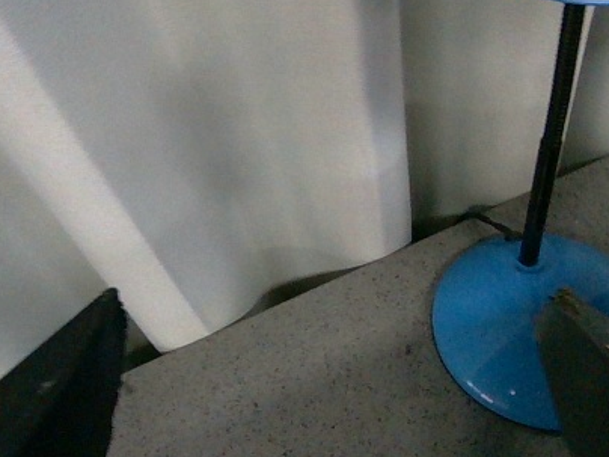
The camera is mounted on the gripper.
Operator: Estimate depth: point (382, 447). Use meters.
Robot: The depth is 0.386 meters.
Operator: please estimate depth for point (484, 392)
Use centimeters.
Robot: Maybe 38.9 centimeters.
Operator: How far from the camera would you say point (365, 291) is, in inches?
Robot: It's about 18.1 inches away.
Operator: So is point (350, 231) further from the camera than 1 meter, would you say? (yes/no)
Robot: No.
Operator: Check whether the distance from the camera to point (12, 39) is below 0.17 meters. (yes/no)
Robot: No.
